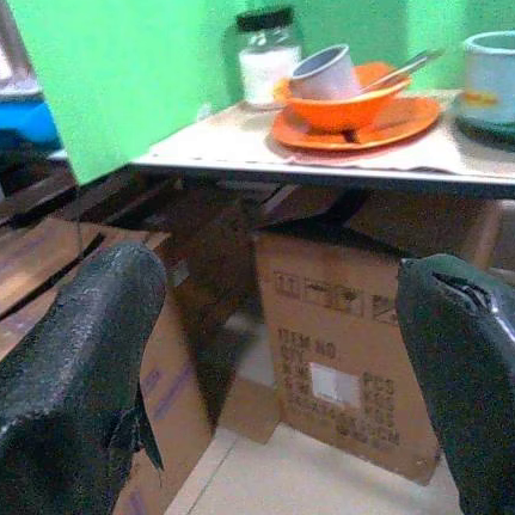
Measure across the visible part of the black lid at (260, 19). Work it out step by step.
Real span ~ 8.7 cm
Edge pixels: (236, 23), (292, 14)
Apparent span = sqrt((292 - 236)**2 + (23 - 14)**2) = 57 px
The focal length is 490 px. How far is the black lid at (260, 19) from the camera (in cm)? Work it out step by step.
Distance = focal length * real span / apparent span = 490 * 8.7 / 57 = 74.8 cm
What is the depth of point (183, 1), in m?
0.734
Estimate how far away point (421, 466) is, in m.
0.858
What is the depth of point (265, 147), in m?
0.647
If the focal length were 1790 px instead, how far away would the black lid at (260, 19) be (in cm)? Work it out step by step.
Distance = focal length * real span / apparent span = 1790 * 8.7 / 57 = 273.2 cm
